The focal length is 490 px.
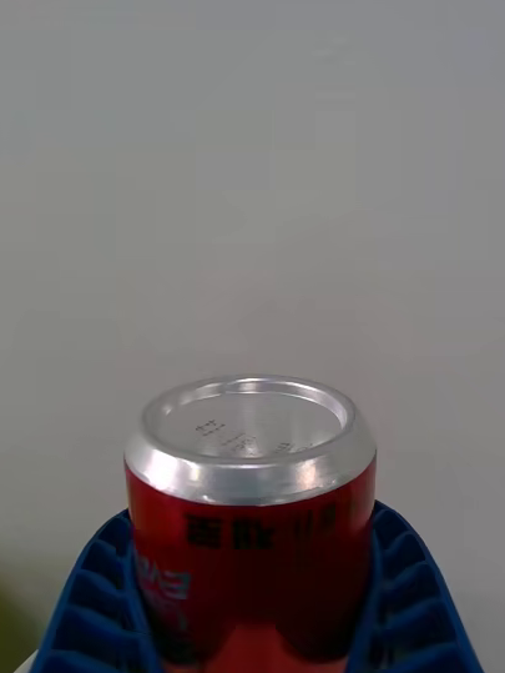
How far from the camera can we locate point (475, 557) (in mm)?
220

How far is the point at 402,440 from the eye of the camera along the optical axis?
0.21m

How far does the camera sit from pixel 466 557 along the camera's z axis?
0.723 ft

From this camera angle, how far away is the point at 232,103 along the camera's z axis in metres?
0.17

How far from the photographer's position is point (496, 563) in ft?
0.72
